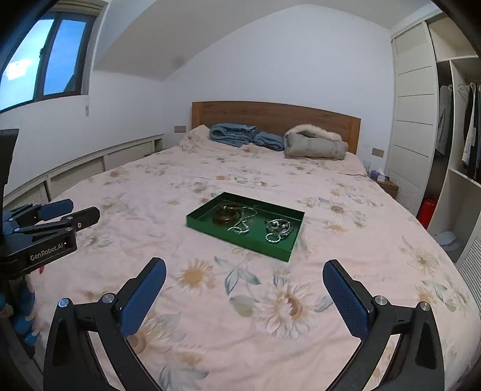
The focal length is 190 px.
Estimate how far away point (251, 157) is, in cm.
138.7
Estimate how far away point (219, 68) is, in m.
1.66
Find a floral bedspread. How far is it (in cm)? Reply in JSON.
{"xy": [236, 318], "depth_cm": 27.6}
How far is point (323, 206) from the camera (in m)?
0.69
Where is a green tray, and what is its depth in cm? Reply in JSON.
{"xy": [258, 243], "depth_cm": 43.2}
